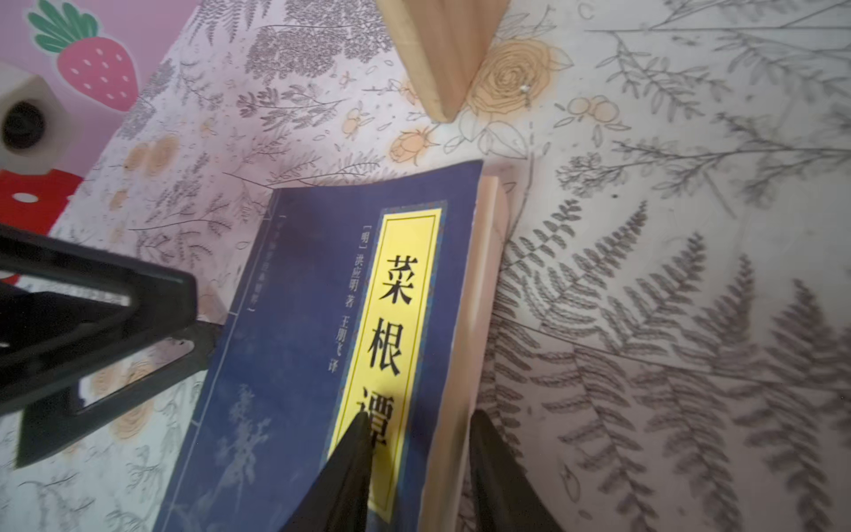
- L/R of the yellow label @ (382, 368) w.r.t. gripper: left
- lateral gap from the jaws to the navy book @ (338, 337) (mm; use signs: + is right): -30
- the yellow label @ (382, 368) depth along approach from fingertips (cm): 1.3
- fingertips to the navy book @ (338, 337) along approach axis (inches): 1.1
